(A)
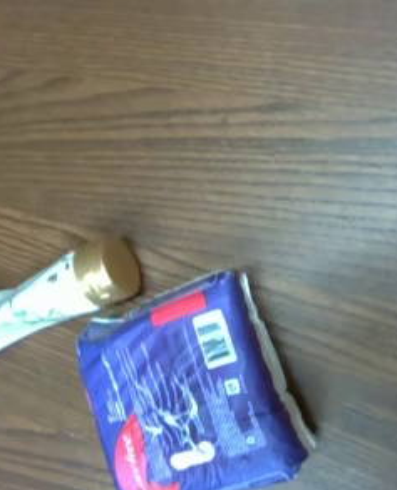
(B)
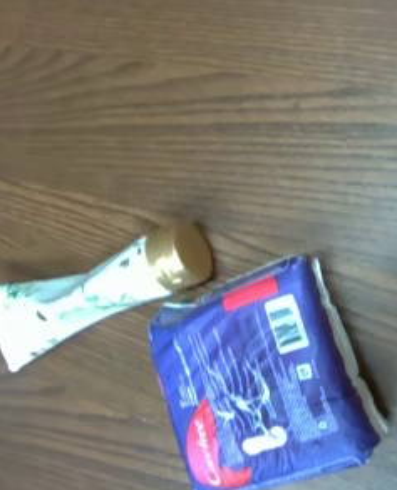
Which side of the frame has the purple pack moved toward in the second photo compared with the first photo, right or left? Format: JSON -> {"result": "right"}
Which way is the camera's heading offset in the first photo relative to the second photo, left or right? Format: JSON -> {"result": "right"}
